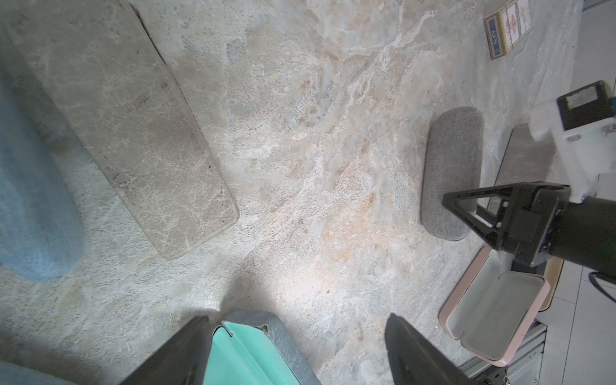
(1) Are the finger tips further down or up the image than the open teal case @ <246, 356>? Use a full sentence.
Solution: In the image, the finger tips appear further up.
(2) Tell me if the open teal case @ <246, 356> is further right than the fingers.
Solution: nope
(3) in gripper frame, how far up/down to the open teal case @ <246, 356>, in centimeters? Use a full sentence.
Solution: The up/down offset of the open teal case @ <246, 356> from the tool axis, in the gripper frame, is 14.4 cm down.
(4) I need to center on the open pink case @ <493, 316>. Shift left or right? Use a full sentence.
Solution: To center on the open pink case @ <493, 316>, the arm must translate right.
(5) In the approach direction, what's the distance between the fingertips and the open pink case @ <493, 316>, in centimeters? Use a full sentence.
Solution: Ignoring sideways offset, the open pink case @ <493, 316> is ahead of the fingertips along the tool axis by 17.5 cm.
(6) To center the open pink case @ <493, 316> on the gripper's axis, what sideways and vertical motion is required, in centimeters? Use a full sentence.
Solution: In the gripper's own frame, pointing the fingers straight at the open pink case @ <493, 316> calls for a shift of 32.2 cm right and 23.6 cm down.
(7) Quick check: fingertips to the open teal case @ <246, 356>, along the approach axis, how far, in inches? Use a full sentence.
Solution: The approach-axis offset between the TCP and the open teal case @ <246, 356> is 2.6 in.
